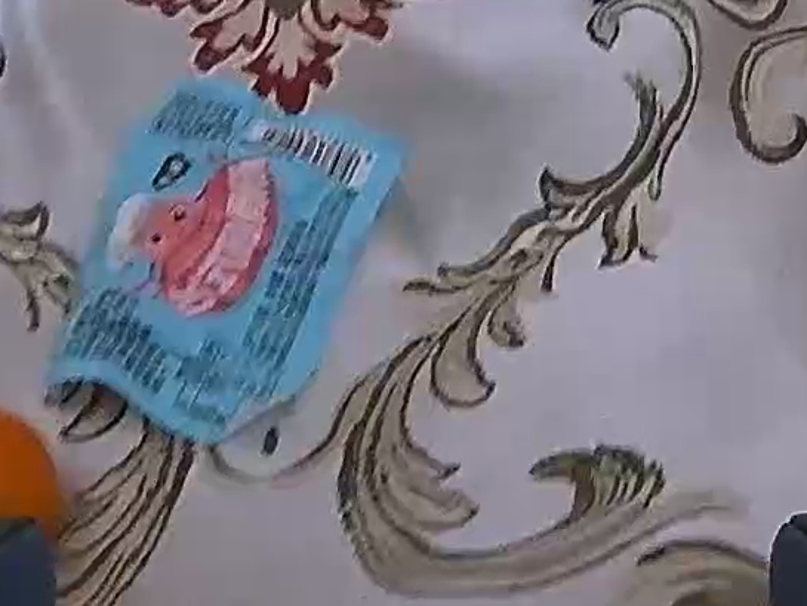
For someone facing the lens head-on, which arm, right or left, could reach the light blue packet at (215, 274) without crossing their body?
right
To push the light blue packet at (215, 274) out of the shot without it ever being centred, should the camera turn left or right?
right
